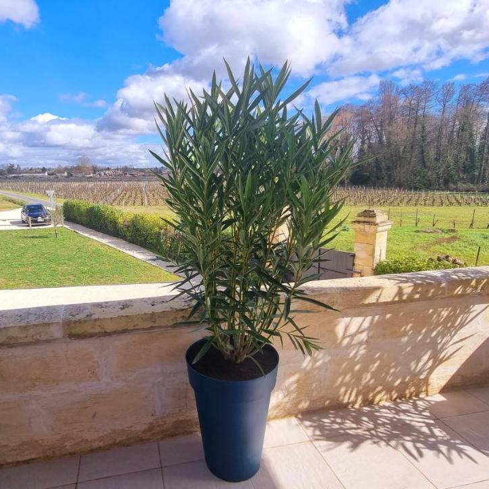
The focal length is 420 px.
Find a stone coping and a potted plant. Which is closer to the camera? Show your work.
Stone coping: pixel (170, 308), depth ≈ 197.3 cm
Potted plant: pixel (246, 244), depth ≈ 165.7 cm
Comparison: 165.7 < 197.3
Closer to the camera: potted plant
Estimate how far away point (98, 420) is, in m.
2.030
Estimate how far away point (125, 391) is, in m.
2.036
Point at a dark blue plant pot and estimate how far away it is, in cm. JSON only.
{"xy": [231, 420], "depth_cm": 176.2}
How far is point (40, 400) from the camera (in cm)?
194.4
